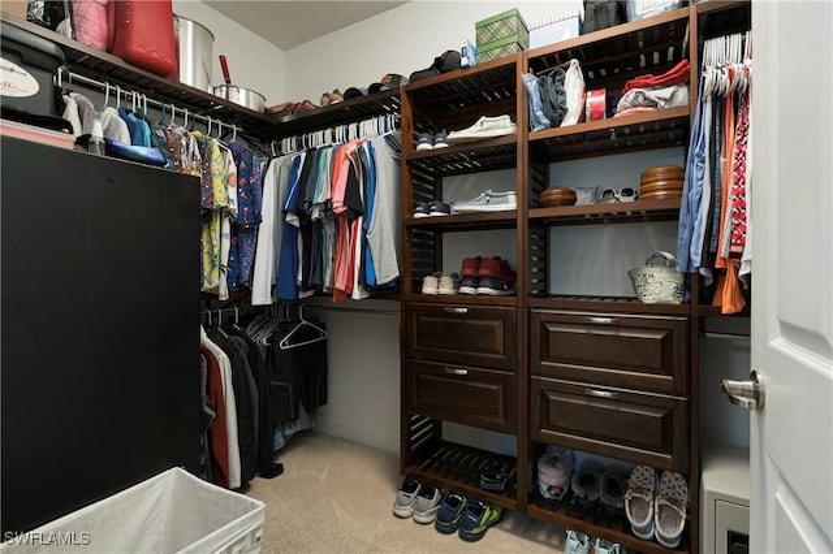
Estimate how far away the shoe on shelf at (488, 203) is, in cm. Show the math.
Edges: (451, 204), (516, 201)
Physical size parallel to the image plane ≈ 28.8 cm
Size in the image = √((516 - 451)² + (204 - 201)²) = 65 px
Focal length ≈ 390 px
Distance from the camera = focal length · physical size / size in the image = 390 · 28.8 / 65 = 172.8 cm
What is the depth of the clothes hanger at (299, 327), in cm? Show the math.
Edges: (302, 305), (278, 348)
Physical size parallel to the image plane ≈ 31.0 cm
Size in the image = √((302 - 278)² + (348 - 305)²) = 49 px
Distance from the camera = focal length · physical size / size in the image = 390 · 31.0 / 49 = 246.7 cm
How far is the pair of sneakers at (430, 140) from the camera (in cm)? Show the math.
Edges: (416, 142), (447, 138)
Physical size parallel to the image plane ≈ 15.1 cm
Size in the image = √((447 - 416)² + (142 - 138)²) = 31 px
Distance from the camera = focal length · physical size / size in the image = 390 · 15.1 / 31 = 190.0 cm
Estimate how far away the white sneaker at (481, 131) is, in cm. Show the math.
Edges: (446, 137), (515, 124)
Physical size parallel to the image plane ≈ 30.2 cm
Size in the image = √((515 - 446)² + (137 - 124)²) = 70 px
Distance from the camera = focal length · physical size / size in the image = 390 · 30.2 / 70 = 168.3 cm
